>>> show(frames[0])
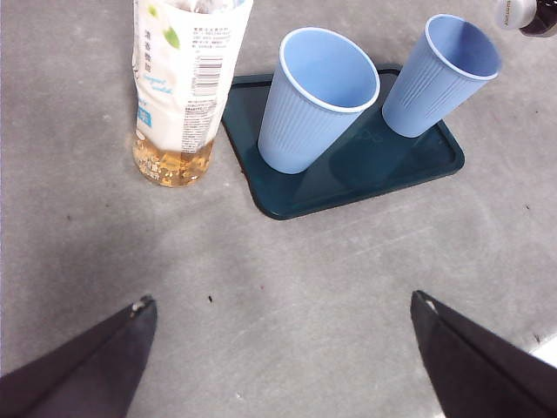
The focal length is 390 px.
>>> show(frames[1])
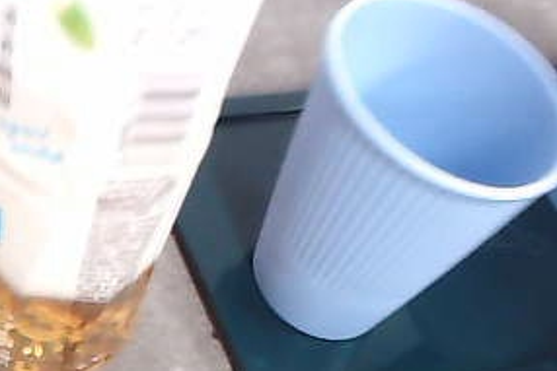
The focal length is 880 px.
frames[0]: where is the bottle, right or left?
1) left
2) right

2)

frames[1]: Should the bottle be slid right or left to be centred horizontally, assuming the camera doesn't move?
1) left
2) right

2)

